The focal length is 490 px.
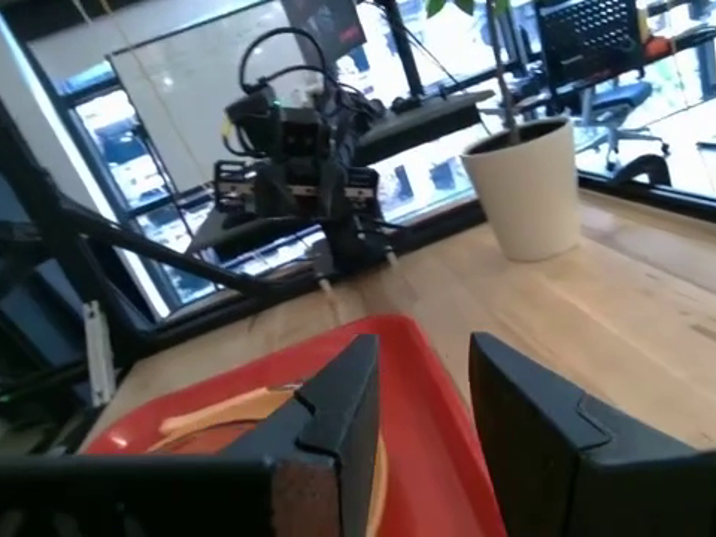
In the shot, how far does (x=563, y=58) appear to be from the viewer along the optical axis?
2.104m

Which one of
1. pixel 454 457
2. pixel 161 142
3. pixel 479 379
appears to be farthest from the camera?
pixel 161 142

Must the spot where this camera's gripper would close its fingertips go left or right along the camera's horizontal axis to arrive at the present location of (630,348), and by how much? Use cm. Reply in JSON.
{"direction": "right", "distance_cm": 19.5}

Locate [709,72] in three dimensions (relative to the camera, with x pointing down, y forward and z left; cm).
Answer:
(-134.3, 318.7, -240.3)

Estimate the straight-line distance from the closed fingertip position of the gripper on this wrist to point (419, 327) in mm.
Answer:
416

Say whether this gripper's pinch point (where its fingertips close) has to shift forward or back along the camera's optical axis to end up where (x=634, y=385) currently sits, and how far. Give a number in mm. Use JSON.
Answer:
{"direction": "forward", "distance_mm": 221}

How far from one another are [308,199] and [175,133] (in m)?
2.394

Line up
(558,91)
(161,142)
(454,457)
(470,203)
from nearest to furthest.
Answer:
1. (454,457)
2. (470,203)
3. (558,91)
4. (161,142)

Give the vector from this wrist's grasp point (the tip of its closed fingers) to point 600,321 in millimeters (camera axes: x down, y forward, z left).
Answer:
(27, 303, -194)

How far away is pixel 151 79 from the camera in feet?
8.501

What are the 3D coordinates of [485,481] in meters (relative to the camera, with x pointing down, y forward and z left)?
(0.129, 0.289, -0.077)

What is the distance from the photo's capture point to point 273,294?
0.760 metres

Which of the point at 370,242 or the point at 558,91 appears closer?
the point at 370,242

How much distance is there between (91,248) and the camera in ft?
2.557

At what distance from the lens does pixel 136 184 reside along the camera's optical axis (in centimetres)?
281.5

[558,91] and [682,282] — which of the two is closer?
[682,282]

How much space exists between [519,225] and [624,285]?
137mm

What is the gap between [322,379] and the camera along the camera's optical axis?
80 millimetres

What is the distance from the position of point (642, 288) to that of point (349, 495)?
44.7 centimetres

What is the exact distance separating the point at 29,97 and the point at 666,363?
10.008 ft

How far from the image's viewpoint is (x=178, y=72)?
8.497ft

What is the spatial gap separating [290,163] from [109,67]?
257.5 cm

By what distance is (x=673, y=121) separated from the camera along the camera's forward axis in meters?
3.286

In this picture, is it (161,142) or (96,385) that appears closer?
(96,385)

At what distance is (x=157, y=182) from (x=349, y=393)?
117.58 inches

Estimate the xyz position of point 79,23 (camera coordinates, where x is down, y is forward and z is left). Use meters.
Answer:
(-1.278, 2.591, 1.447)

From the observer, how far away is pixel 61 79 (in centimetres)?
266.4
